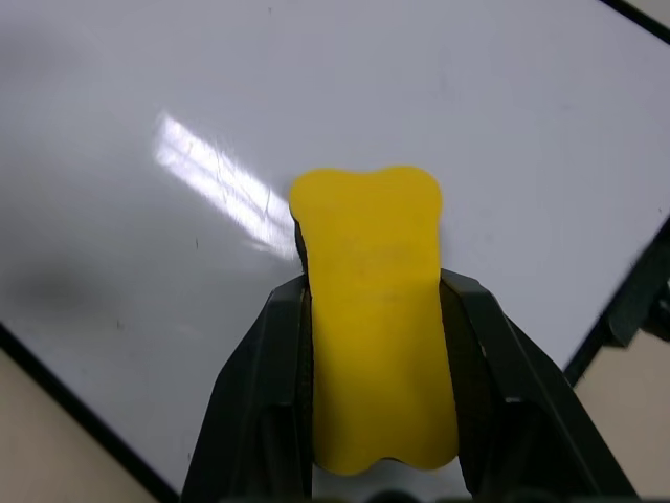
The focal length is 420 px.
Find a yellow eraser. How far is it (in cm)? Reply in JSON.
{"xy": [369, 224], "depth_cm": 9.7}
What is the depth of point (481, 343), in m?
0.069
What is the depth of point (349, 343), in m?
0.085
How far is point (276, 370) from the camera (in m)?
0.066
